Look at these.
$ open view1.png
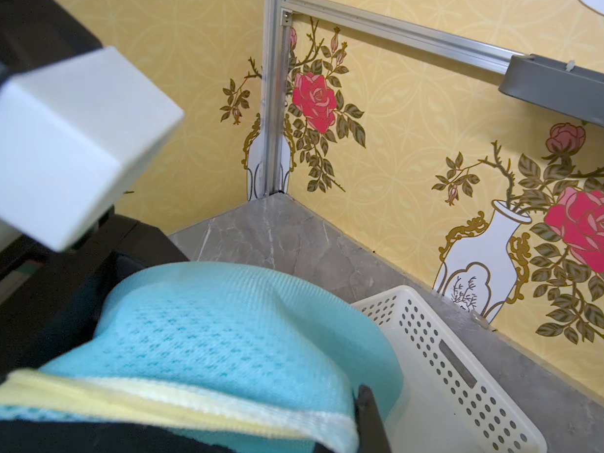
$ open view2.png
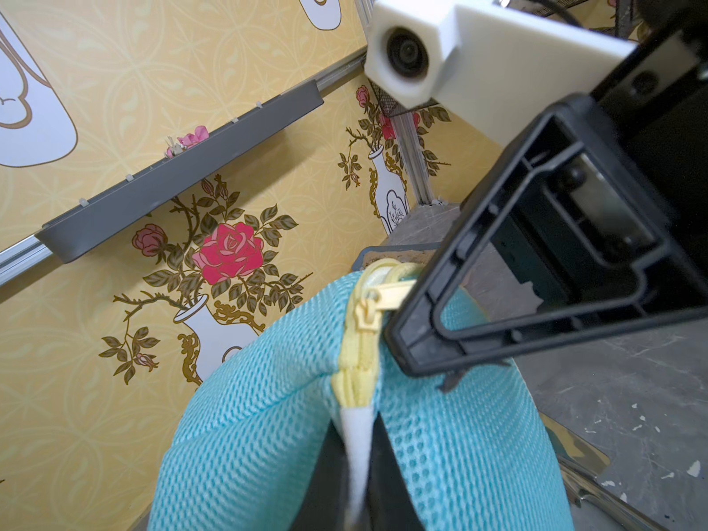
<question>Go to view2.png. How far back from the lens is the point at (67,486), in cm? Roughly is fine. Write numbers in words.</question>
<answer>Forty-five centimetres.</answer>
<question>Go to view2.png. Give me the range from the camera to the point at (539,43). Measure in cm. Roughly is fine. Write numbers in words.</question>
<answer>Eleven centimetres.</answer>
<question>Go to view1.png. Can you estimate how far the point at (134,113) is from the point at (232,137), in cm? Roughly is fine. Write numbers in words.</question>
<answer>Seventy-two centimetres.</answer>
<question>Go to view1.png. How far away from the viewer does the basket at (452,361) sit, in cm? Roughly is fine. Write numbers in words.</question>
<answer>Forty-three centimetres.</answer>
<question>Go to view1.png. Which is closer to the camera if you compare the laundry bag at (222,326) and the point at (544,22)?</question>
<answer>The laundry bag at (222,326).</answer>
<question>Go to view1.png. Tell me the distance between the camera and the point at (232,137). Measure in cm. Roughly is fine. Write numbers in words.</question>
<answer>Seventy-six centimetres.</answer>
